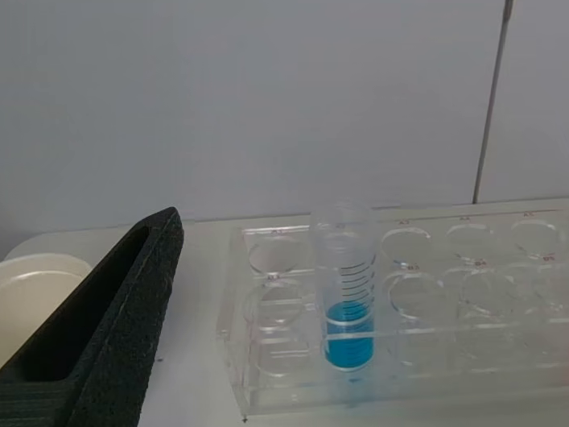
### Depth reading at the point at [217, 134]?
382 mm

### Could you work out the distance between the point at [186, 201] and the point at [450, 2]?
242 mm

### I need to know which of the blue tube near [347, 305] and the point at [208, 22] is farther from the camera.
The point at [208, 22]

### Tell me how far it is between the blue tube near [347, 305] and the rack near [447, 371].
99 mm

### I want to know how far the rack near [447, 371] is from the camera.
303 mm

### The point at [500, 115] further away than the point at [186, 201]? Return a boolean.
False

